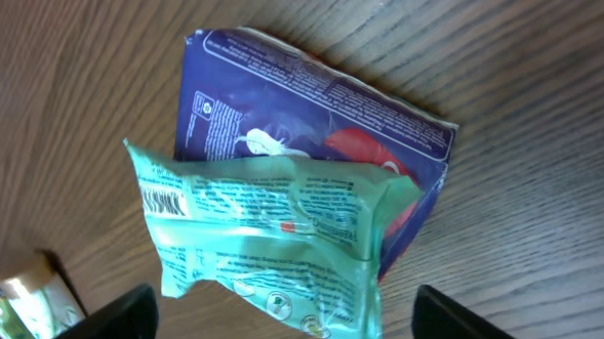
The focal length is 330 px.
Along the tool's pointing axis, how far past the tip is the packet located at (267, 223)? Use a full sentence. Counting only the direction the gripper points, the packet located at (267, 223) is ahead of the jaw tips by 1.5 inches.
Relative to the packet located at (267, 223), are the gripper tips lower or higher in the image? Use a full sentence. In the image, the gripper tips appear lower than the packet located at (267, 223).
